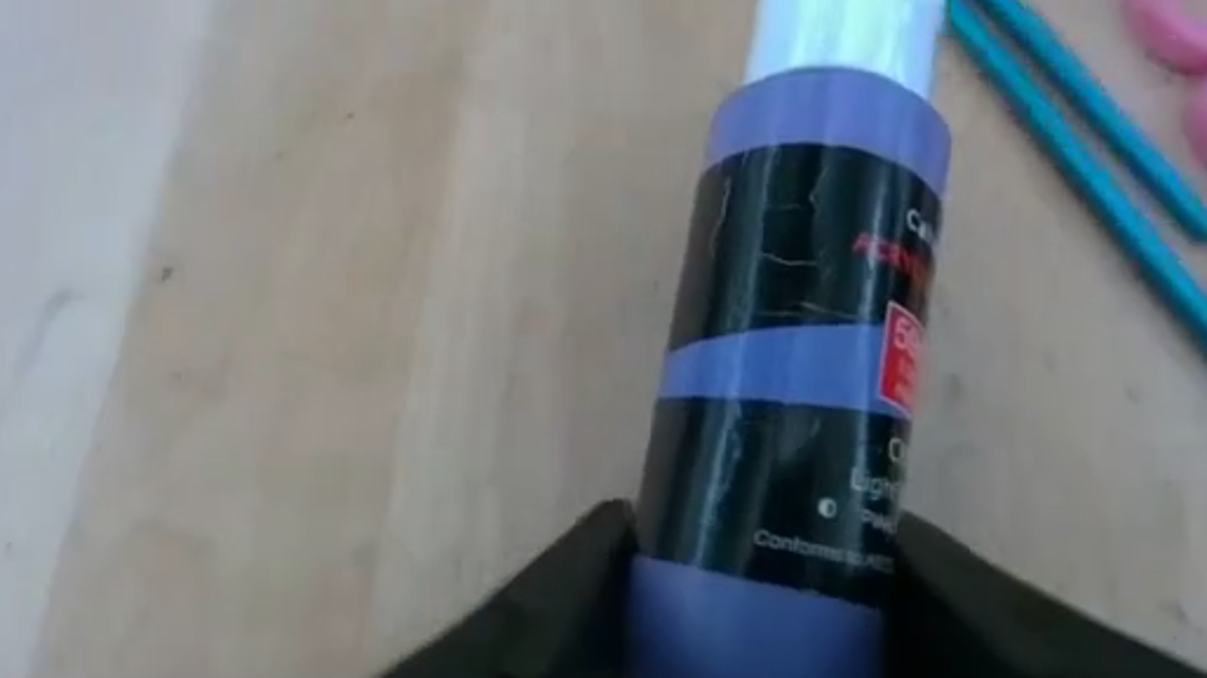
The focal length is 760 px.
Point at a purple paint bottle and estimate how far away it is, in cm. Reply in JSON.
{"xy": [804, 362], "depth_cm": 8.5}
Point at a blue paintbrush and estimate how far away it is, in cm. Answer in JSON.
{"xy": [1133, 219], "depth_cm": 12.1}
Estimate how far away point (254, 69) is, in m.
0.134
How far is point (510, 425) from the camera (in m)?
0.119
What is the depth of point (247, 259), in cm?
12.5
